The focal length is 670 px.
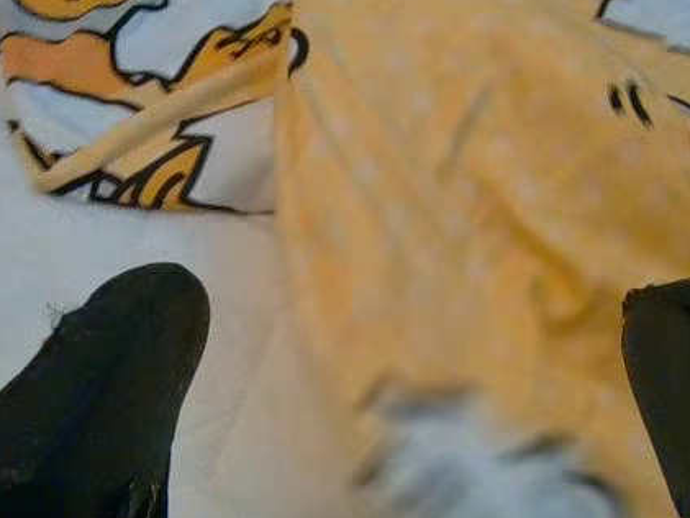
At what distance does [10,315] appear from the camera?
326 mm

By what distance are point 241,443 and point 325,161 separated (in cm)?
13.5

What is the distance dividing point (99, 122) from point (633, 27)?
0.391 m

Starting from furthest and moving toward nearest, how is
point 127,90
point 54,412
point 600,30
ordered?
point 600,30 > point 127,90 > point 54,412

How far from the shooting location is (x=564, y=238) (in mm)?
293

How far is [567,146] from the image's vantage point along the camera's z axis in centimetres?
30.3

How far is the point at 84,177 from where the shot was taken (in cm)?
37.1

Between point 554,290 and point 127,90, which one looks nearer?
point 554,290

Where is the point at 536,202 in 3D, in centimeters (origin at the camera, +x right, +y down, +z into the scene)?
(8.7, -2.5, 30.0)

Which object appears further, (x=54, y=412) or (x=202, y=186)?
(x=202, y=186)

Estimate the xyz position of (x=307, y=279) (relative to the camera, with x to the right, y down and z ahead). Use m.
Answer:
(-0.017, 0.010, 0.308)

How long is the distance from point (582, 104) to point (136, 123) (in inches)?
9.62

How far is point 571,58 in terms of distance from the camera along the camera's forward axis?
0.309 metres

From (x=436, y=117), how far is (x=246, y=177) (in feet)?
0.358

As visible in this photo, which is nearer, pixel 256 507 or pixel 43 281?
pixel 256 507

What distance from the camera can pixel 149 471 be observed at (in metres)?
0.080

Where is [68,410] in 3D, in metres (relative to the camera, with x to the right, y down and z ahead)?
(-0.026, 0.015, 0.064)

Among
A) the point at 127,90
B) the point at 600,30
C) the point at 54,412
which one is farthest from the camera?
the point at 600,30

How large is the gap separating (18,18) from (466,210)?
1.155 feet

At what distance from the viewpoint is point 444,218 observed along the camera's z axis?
307mm

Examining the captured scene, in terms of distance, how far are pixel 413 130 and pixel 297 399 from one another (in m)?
0.137

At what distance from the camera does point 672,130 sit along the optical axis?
0.301 metres

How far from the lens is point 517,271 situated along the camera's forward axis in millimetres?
297
